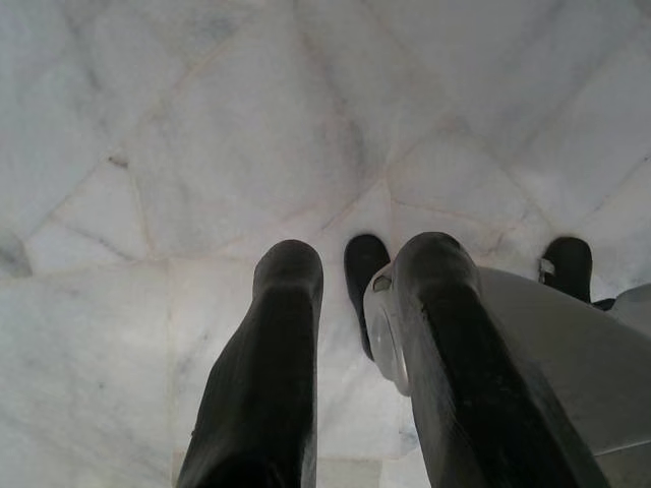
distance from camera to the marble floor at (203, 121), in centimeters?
It's about 59.5 cm away.
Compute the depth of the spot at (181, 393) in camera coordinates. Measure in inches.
It's 25.0 in away.
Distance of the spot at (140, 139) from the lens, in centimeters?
It's roughly 60.0 cm from the lens.
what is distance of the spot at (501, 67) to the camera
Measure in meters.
I'd say 0.576 m.
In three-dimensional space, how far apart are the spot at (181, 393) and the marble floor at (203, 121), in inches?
roughly 16.2 in
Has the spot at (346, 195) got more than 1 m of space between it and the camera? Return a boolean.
false
